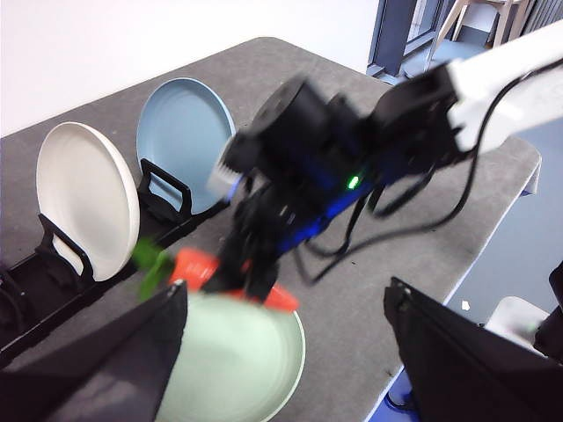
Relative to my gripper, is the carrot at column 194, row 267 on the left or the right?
left
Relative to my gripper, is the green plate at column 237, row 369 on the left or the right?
left
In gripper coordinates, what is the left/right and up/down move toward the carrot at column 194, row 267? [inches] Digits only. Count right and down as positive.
-3.4, 4.2
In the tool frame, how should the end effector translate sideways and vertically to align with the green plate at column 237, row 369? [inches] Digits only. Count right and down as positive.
-2.3, 10.3
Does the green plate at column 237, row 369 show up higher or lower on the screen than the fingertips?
lower
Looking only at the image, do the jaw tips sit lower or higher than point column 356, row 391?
higher
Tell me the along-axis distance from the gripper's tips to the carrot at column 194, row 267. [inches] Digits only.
8.4
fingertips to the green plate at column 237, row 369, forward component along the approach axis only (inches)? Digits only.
10.1
